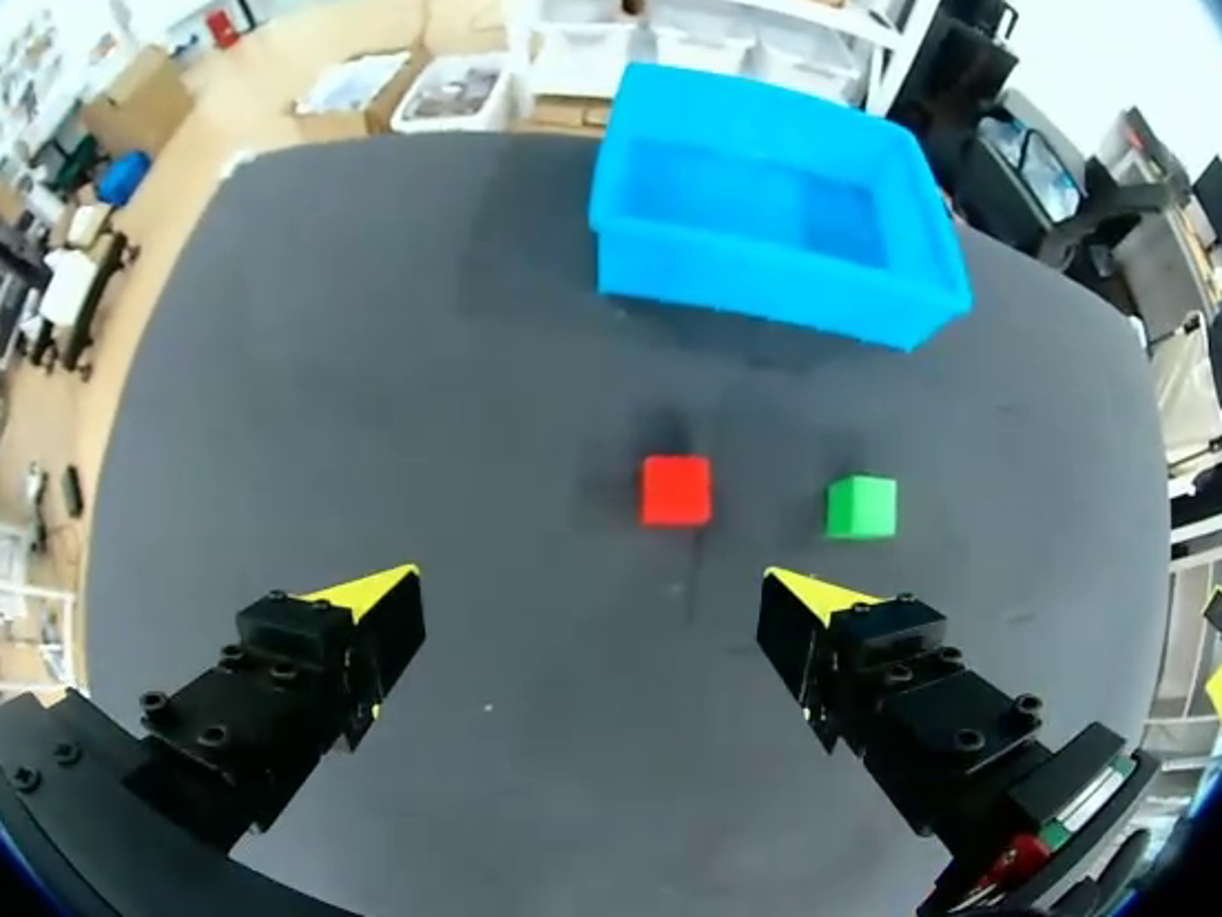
Held up at the same distance, which would hide a larger area of the wall behind it, the blue box at (747, 282) or the red cube at (676, 490)?
=> the blue box
Compared with the blue box at (747, 282), is the red cube at (676, 490) the object that calls for a wider grip from the robot hand?
=> no
Suppose the robot picks up the red cube at (676, 490), then the green cube at (860, 506). Which way does its hand move between the picks, left or right?
=> right
Would turning the camera right swing it toward or away from the green cube at (860, 506)?
=> toward
